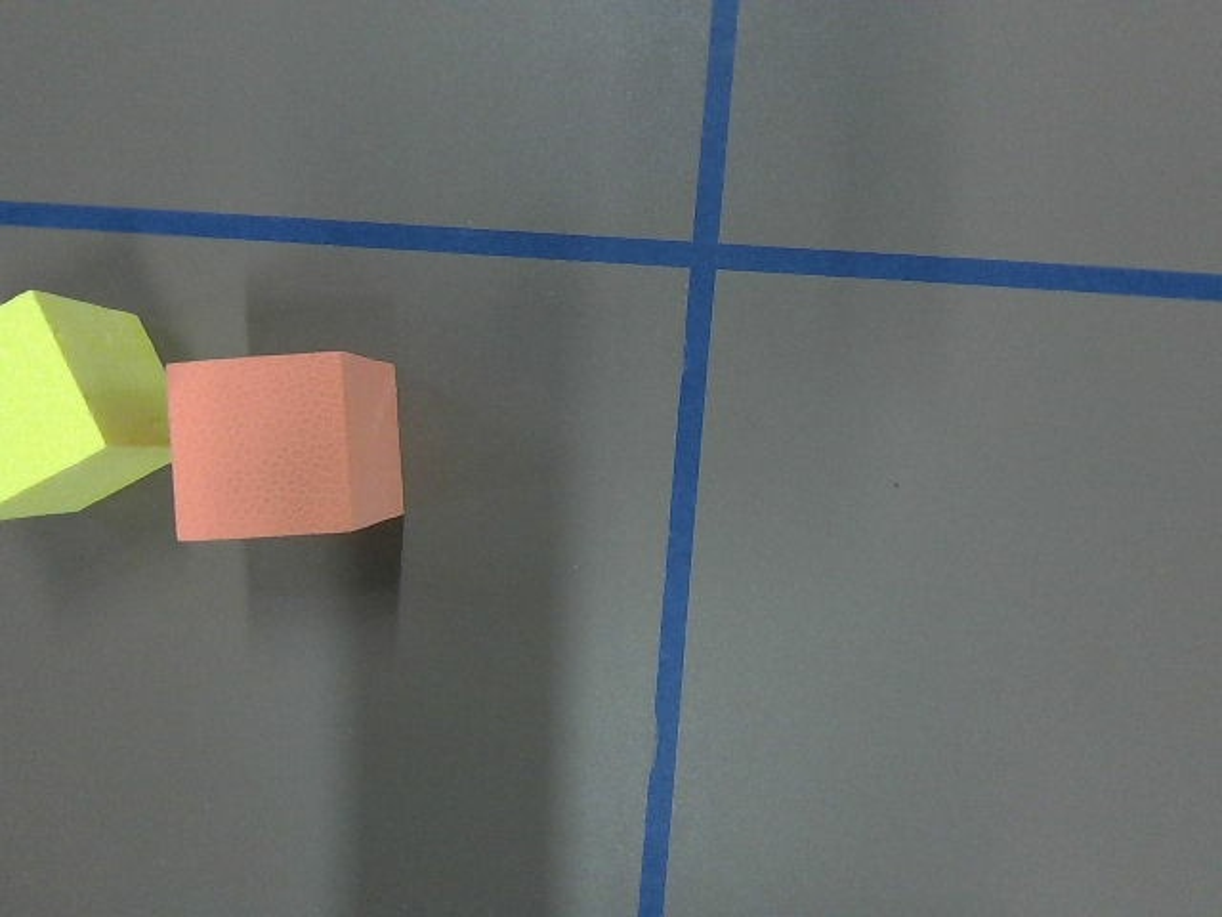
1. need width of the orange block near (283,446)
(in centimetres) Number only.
8
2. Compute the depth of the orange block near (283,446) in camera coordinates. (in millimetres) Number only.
293
